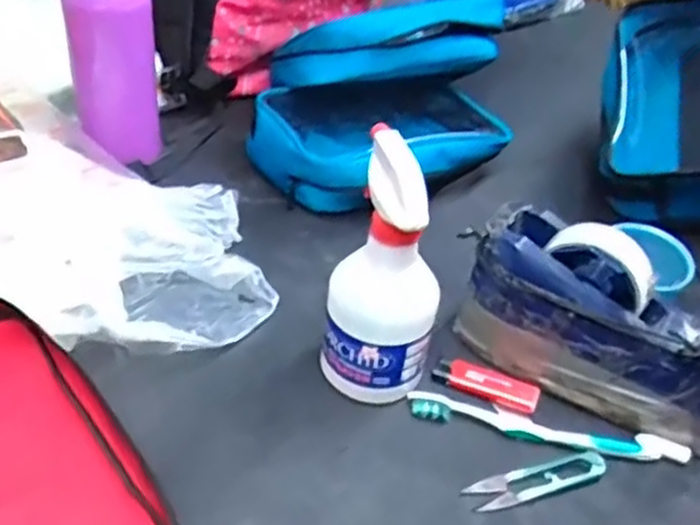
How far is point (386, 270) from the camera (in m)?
0.473
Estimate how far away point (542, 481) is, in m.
0.500
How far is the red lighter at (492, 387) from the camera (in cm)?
55.9
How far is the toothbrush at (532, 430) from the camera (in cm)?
53.4
